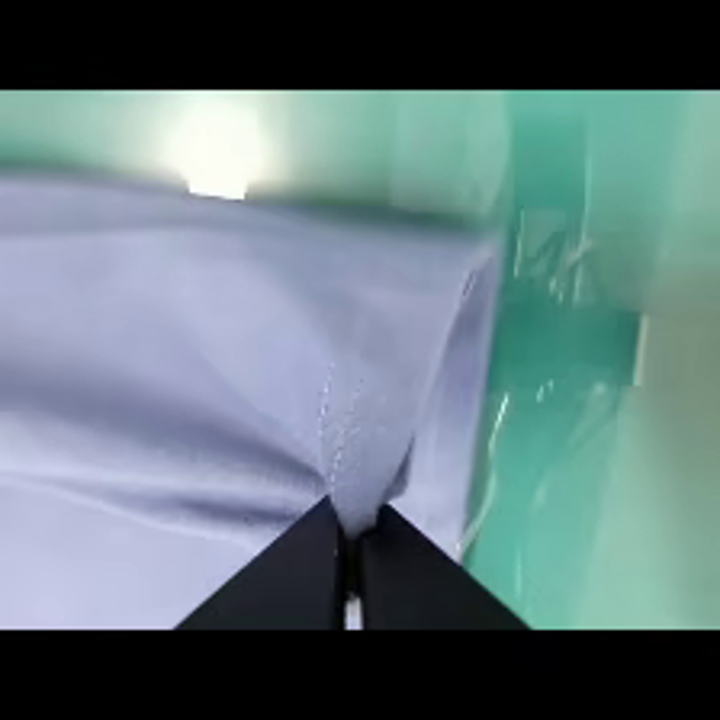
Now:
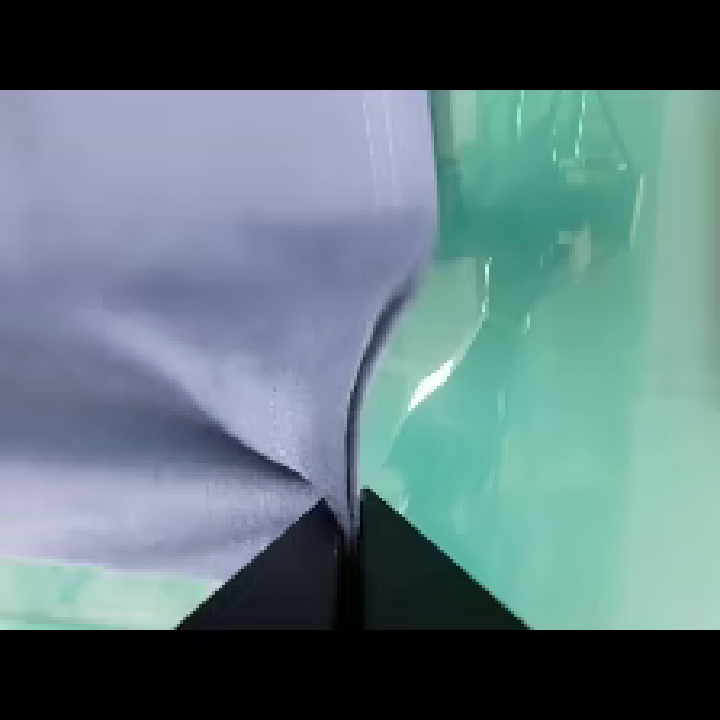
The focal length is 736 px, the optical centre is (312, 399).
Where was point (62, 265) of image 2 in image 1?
out of view
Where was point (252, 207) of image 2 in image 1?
out of view
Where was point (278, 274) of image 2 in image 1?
out of view
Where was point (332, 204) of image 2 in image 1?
out of view
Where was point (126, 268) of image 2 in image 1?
out of view
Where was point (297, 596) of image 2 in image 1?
on the gripper
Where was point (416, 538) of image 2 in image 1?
on the gripper
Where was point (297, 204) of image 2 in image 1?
out of view
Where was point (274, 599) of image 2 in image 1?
on the gripper
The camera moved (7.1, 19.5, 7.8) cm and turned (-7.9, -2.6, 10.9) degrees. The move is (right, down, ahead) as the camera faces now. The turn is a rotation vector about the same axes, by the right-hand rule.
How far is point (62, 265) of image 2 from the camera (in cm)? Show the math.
In image 1: out of view, so can't triangulate
Depth ≈ 27.7 cm
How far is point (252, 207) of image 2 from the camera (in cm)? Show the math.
In image 1: out of view, so can't triangulate
Depth ≈ 26.3 cm
